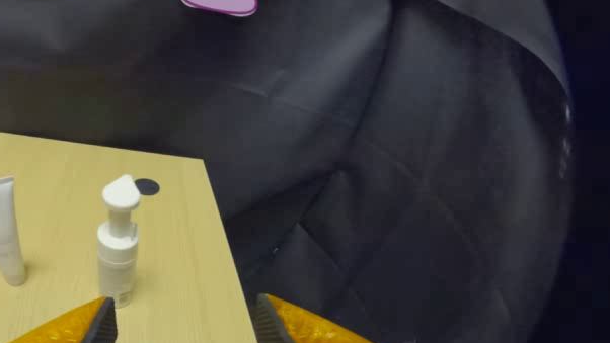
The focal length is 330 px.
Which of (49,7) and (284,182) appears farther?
(284,182)

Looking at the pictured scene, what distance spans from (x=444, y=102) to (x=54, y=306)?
0.846 metres

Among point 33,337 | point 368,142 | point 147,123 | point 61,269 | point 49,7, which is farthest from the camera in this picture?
point 368,142

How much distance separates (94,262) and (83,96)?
432mm

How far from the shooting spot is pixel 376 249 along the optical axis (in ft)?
2.741

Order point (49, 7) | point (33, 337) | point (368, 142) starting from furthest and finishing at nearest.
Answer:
point (368, 142), point (49, 7), point (33, 337)

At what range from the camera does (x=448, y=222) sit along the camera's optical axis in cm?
70.6

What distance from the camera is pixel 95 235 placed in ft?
1.401

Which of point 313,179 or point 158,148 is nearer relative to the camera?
point 158,148

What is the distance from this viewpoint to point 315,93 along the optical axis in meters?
0.806

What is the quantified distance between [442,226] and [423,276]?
0.458 ft

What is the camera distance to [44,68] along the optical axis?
0.507 m

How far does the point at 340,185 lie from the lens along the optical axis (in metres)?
0.938

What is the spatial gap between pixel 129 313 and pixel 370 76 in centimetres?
80.5

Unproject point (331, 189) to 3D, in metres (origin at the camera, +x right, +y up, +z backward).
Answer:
(0.080, -0.056, -0.961)

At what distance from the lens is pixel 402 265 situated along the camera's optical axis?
30.50 inches

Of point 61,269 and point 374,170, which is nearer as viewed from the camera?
point 61,269

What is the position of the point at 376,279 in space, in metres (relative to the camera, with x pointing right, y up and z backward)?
(0.205, -0.306, -0.821)

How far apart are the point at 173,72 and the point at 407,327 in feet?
2.850

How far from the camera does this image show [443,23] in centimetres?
69.1

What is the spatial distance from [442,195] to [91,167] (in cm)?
76.5

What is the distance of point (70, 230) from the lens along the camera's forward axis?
41.0 cm

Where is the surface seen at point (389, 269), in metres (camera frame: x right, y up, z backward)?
(0.231, -0.268, -0.799)
